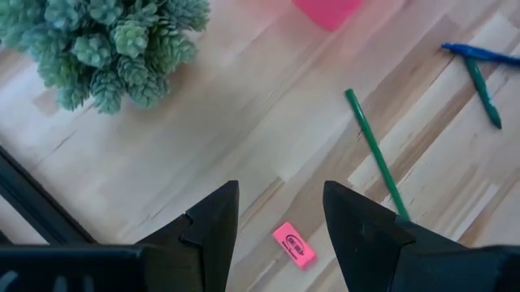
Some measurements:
Could you estimate how far the pink eraser at (293, 245) is from the camera?
10 inches
Along the tool's up/down axis, how far is the pink eraser at (293, 245) from the gripper's pointing line?
5 inches down
